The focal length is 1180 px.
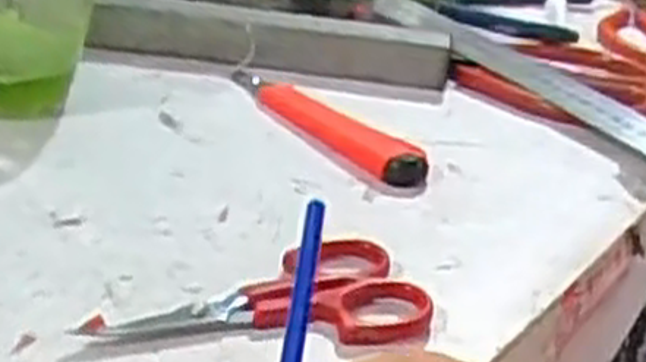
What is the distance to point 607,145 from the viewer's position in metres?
0.569

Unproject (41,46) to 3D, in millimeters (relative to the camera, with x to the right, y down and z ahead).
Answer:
(-130, -62, 544)

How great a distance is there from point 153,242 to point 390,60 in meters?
0.212

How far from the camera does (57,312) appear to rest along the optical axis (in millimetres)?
405

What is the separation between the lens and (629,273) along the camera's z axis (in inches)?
20.95

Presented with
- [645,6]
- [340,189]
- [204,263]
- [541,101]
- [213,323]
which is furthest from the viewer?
[645,6]

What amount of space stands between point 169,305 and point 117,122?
0.178 metres

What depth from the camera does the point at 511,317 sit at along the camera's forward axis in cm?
43.2

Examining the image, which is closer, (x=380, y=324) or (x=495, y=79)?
(x=380, y=324)

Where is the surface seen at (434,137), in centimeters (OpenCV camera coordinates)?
(5.5, -2.2, 57.4)

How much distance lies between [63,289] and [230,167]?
0.123 m

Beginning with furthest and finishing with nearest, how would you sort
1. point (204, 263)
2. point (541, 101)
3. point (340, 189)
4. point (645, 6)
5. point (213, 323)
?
point (645, 6)
point (541, 101)
point (340, 189)
point (204, 263)
point (213, 323)

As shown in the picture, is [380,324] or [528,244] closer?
[380,324]

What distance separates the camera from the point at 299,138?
55.8 centimetres

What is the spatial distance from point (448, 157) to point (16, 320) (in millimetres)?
227

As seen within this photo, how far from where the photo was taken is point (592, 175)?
1.802 feet

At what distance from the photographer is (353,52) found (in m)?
0.621

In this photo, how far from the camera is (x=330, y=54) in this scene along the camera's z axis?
623mm

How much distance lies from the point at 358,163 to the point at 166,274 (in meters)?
0.127

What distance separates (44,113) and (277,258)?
6.66 inches

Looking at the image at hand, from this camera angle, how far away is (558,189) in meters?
0.539

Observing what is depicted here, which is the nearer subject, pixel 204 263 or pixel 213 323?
pixel 213 323

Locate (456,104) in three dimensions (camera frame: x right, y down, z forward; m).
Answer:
(0.070, -0.040, 0.614)
